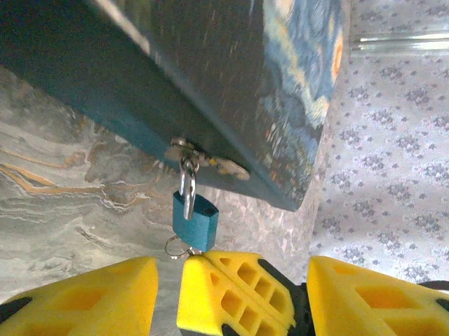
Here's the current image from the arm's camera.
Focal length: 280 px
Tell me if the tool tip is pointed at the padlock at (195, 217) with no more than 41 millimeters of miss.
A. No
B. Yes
B

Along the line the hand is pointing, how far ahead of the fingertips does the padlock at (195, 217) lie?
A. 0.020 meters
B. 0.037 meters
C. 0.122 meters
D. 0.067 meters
B

